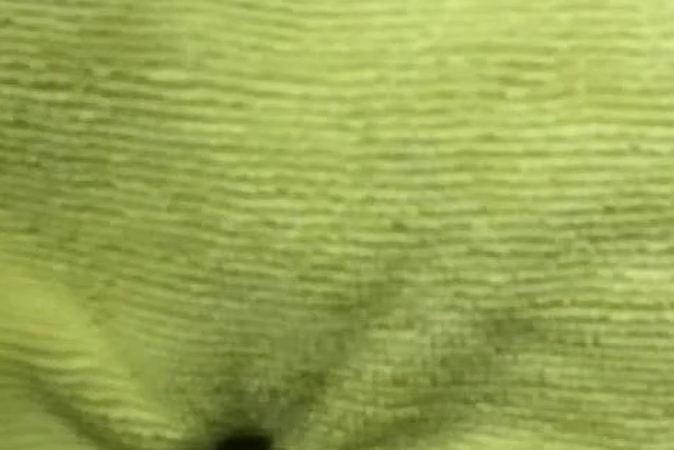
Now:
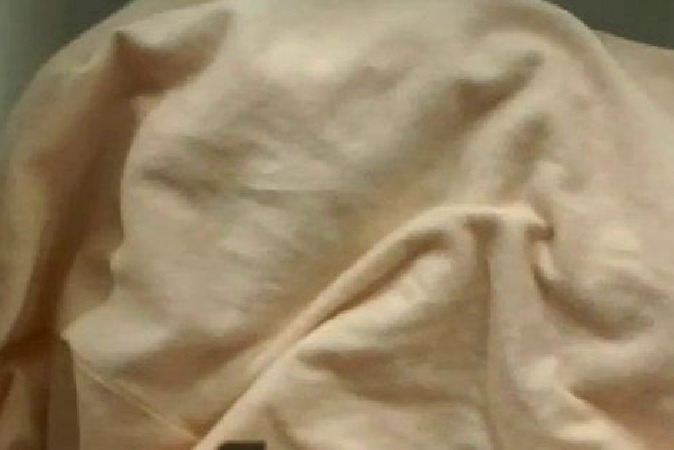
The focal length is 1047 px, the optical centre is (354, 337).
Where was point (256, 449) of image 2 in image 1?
on the gripper
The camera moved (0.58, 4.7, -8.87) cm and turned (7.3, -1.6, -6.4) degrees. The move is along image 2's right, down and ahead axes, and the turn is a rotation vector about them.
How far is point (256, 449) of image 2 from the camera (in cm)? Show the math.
In image 1: it moves with the camera, so can't triangulate
Depth by eye ~ 15.4 cm
